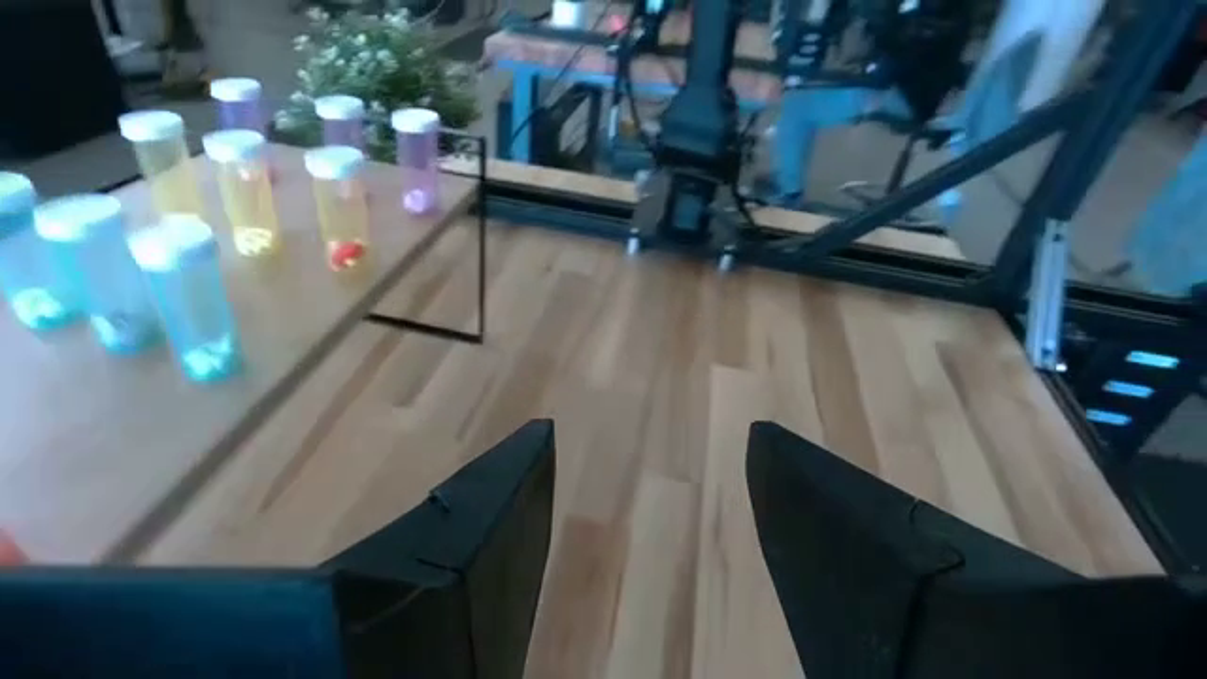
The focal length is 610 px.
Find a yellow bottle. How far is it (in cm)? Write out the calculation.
Pixel: (236, 148)
Opposite edges: (230, 131), (268, 252)
Size in the image = sqrt((268 - 230)^2 + (252 - 131)^2) = 127 px
Physical size: about 6.3 cm
Depth = focal length * physical size / size in the image = 610 * 6.3 / 127 = 30.3 cm
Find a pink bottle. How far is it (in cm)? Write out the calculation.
Pixel: (417, 121)
Opposite edges: (414, 108), (414, 214)
Size in the image = 214 - 108 = 106 px
Physical size: about 6.3 cm
Depth = focal length * physical size / size in the image = 610 * 6.3 / 106 = 36.3 cm
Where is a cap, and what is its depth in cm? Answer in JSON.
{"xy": [148, 125], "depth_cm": 30.6}
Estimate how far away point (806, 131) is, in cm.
59.2
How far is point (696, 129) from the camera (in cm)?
62.2
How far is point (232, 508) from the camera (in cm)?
36.7
